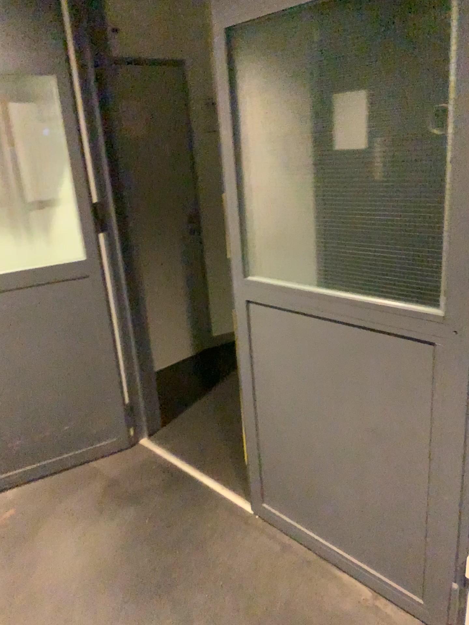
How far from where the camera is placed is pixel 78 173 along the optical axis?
239 cm

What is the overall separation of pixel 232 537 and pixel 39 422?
3.56 ft

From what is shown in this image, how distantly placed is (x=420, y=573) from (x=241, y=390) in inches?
33.0

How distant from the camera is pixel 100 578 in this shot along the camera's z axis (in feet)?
6.38

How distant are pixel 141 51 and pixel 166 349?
197cm

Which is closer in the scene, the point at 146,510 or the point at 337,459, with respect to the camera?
the point at 337,459

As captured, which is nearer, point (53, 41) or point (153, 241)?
point (53, 41)

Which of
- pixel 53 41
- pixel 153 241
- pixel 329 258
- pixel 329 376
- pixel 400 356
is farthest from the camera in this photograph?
pixel 153 241

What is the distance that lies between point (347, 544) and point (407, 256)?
1.07m

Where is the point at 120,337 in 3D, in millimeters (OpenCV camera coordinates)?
(-579, 159, 2656)

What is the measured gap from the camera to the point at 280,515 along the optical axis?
2.05 meters

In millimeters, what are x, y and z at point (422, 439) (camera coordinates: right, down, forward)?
(535, 379, 1477)

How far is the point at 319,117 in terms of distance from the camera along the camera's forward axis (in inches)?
57.5

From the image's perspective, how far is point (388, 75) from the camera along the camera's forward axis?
1289 millimetres

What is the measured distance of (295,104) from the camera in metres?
1.50

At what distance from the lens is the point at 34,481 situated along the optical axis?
2543 mm

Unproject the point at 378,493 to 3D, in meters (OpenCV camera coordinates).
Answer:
(0.46, 0.60, 1.66)

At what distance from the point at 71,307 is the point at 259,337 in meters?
1.05

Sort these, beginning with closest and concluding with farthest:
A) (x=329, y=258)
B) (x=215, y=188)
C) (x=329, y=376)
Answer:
(x=329, y=258) < (x=329, y=376) < (x=215, y=188)

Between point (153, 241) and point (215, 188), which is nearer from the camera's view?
point (153, 241)

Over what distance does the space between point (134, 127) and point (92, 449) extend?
6.44 feet

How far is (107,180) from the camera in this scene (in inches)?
98.0

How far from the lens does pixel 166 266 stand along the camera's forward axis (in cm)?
368
